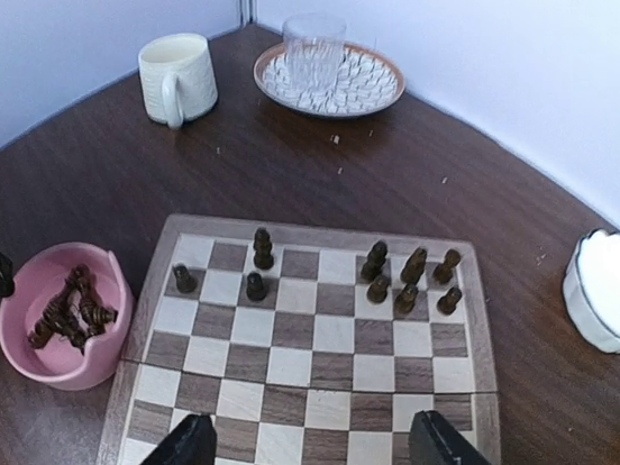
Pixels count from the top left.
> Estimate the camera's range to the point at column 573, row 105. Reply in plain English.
The point at column 573, row 105 lies at roughly 15.3in from the camera.
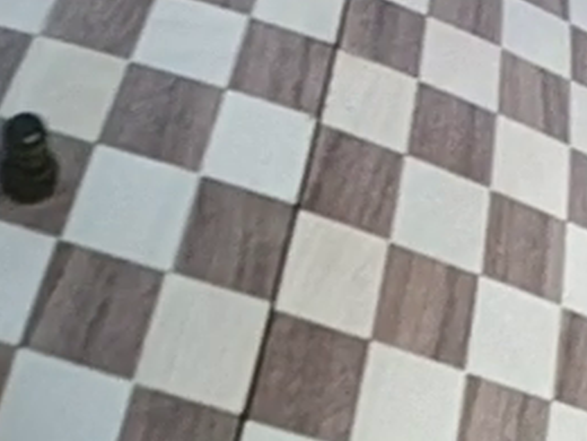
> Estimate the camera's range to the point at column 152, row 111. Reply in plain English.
The point at column 152, row 111 lies at roughly 8.4in from the camera.
